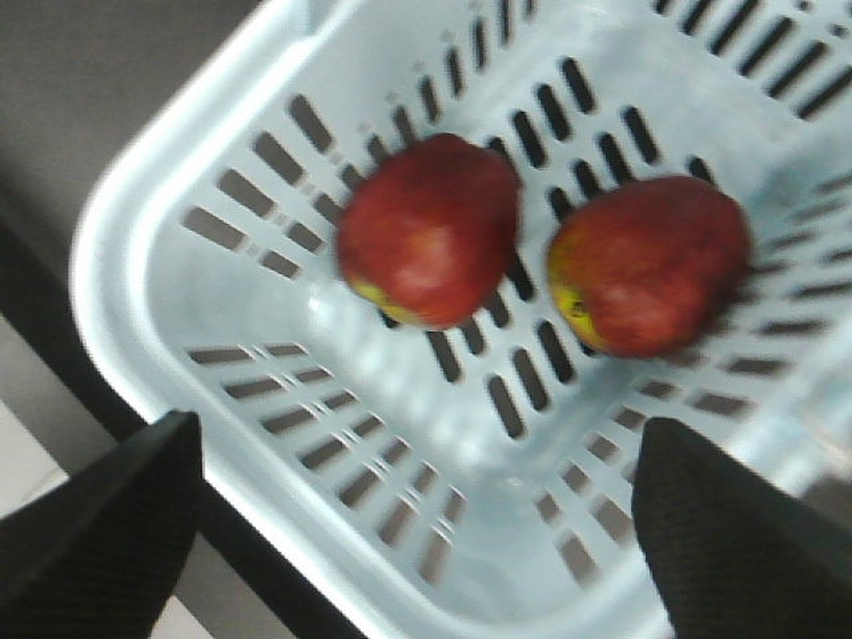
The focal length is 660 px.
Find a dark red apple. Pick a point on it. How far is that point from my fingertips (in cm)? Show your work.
Where the fingertips would meet: at (429, 462), depth ≈ 12.0 cm
Dark red apple: at (427, 232), depth ≈ 25.9 cm
Ahead = object depth - fingertip depth = 25.9 - 12.0 = 13.9 cm
Right of the fingertips ≈ 0.0 cm
Down from the fingertips ≈ -5.6 cm
Distance = √(ahead² + right² + down²) = √(13.9² + 0.0² + (-5.6)²) = 15.0 cm
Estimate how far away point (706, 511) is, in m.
0.097
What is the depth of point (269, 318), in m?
0.283
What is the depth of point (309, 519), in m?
0.186
